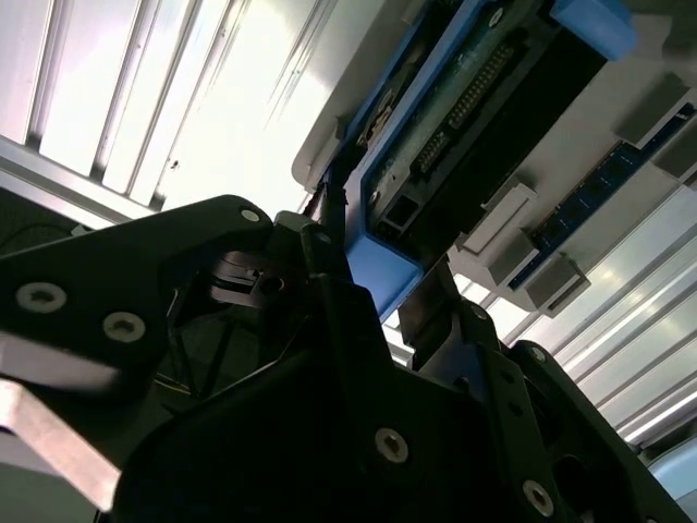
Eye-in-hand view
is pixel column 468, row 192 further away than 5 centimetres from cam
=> Yes.
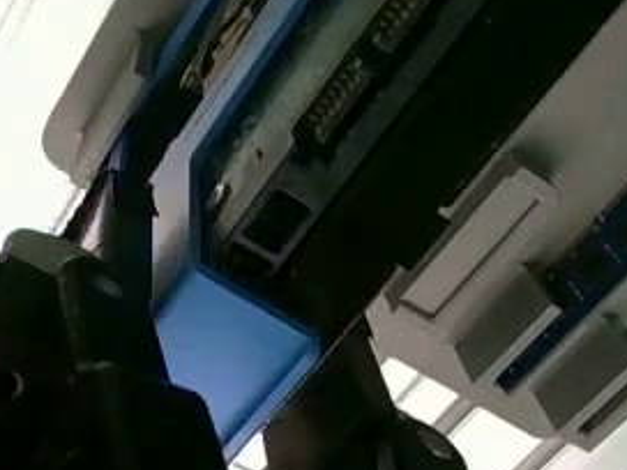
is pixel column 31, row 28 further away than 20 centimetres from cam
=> Yes.
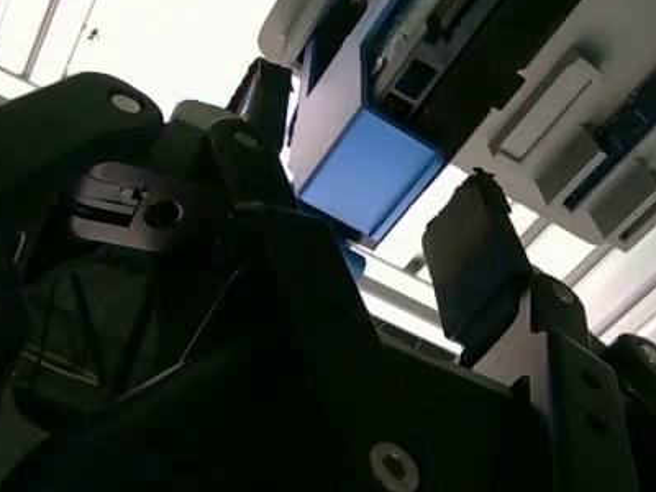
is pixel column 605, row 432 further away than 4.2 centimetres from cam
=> Yes.
